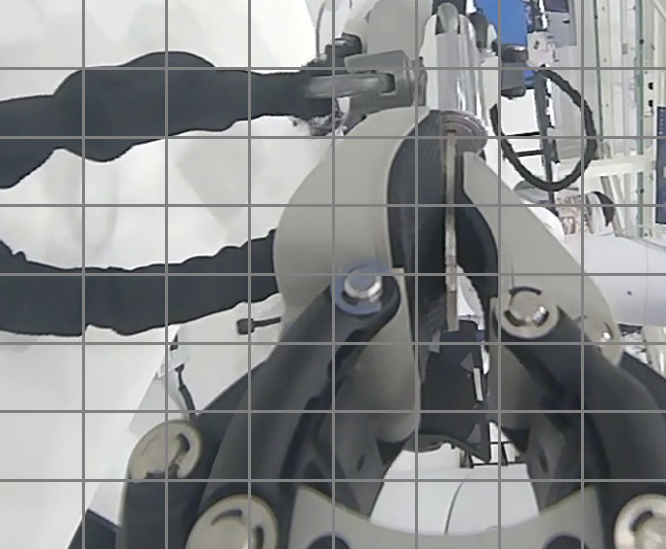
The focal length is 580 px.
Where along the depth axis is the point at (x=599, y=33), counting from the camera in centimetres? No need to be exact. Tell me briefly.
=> The depth is 471 centimeters.
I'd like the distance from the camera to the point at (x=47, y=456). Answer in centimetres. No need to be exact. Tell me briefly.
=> Its depth is about 32 centimeters.
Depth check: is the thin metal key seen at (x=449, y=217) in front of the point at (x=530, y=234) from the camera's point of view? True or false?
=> False
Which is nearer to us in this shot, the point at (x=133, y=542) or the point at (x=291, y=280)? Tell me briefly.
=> Pretty sure it's the point at (x=133, y=542).
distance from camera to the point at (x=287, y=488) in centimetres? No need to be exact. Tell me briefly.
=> Somewhere near 7 centimeters.
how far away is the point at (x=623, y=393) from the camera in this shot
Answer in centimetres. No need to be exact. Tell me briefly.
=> Somewhere near 7 centimeters.
